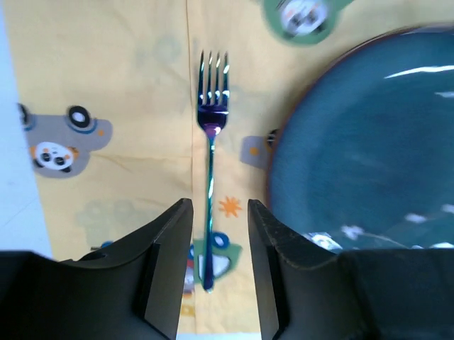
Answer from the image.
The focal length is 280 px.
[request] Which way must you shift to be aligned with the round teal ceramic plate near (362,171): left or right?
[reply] From what I can see, right.
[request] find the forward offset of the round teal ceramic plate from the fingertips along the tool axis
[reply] About 61 mm along the axis.
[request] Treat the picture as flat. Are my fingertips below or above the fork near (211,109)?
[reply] The fingertips appear below the fork near (211,109) in the picture.
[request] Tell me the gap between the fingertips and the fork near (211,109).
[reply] About 88 mm from the fork.
